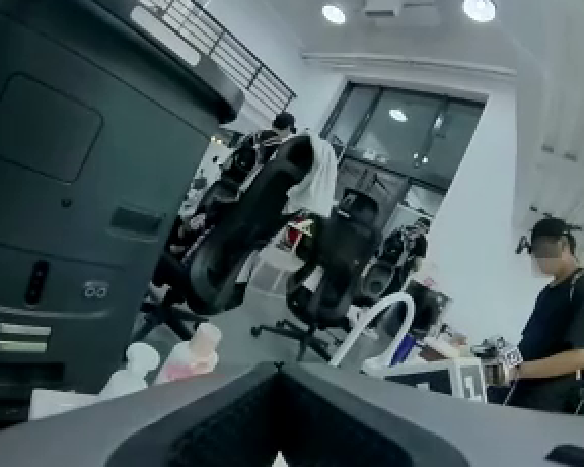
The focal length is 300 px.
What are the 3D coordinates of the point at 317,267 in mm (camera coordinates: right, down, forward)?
(156, 208, 1879)

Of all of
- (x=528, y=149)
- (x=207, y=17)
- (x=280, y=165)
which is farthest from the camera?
(x=207, y=17)

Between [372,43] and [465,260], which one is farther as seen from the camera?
[372,43]

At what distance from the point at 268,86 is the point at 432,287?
554.4 centimetres

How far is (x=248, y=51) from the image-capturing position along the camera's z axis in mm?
5910

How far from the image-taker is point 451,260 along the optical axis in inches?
177.65

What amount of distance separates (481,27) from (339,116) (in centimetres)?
346.8

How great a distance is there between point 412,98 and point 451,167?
1.785 metres

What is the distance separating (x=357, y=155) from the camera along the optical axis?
6.216m

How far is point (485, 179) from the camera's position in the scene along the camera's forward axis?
441.7 cm

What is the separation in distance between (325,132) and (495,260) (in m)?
4.414

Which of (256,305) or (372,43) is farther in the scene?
(372,43)

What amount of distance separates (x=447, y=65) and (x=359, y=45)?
2018 mm

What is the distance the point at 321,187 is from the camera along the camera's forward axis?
115.5 cm

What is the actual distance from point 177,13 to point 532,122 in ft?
19.352

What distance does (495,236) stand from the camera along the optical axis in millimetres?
4223

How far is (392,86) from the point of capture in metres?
5.929

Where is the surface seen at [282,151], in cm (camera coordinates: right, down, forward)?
(-3.4, -30.5, 110.4)

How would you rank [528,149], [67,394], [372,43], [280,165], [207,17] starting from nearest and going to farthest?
[67,394] → [280,165] → [528,149] → [207,17] → [372,43]

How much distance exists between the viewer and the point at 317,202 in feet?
3.739

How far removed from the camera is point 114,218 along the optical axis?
506 mm

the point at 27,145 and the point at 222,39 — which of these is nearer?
the point at 27,145

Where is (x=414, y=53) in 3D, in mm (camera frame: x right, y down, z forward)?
(2471, -3553, 5276)
